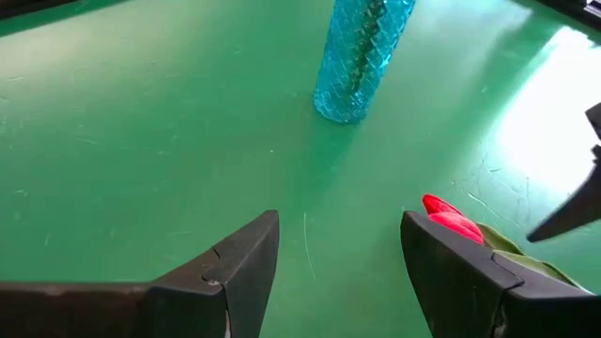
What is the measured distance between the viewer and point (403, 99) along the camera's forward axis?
31.8 centimetres

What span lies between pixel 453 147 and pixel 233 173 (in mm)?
207

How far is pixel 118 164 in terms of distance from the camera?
0.23m

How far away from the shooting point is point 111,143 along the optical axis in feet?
0.77

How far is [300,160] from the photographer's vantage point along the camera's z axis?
0.836ft

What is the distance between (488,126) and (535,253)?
0.444 feet

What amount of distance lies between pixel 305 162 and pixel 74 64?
0.23 meters

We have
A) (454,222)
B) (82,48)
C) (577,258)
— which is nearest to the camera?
(454,222)

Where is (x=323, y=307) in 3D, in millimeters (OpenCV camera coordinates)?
(13, 87, 195)

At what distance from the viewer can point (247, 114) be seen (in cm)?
27.2

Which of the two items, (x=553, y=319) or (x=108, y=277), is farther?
(x=108, y=277)

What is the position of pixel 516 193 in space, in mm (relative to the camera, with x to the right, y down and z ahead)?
(192, 19, 273)

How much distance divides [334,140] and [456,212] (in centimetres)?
11.4

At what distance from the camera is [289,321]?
188 millimetres

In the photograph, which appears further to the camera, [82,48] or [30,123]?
[82,48]

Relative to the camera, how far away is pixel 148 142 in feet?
0.79

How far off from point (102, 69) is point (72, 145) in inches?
3.43

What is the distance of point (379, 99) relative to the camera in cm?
31.1

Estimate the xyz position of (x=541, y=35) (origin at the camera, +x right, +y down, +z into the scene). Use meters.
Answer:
(0.352, -0.203, 0.445)

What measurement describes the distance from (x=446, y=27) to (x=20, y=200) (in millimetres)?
489

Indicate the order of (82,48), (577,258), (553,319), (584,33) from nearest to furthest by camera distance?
1. (553,319)
2. (577,258)
3. (82,48)
4. (584,33)

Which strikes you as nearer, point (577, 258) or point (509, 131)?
point (577, 258)

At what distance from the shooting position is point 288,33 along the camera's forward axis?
1.141 ft
